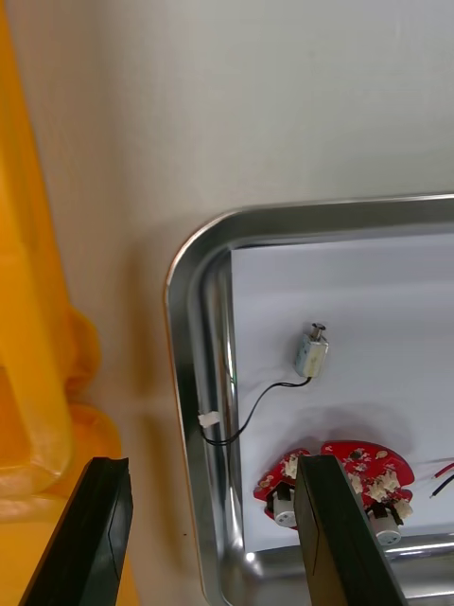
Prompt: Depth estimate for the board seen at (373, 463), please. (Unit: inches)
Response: It's roughly 8.2in from the lens.

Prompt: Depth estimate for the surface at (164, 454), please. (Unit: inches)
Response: It's roughly 8.7in from the lens.

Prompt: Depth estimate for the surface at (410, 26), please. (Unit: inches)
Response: It's roughly 5.9in from the lens.

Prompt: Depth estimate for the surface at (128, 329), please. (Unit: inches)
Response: It's roughly 7.5in from the lens.

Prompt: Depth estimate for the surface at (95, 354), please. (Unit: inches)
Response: It's roughly 7.5in from the lens.

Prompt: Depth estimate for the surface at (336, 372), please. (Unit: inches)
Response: It's roughly 8.0in from the lens.

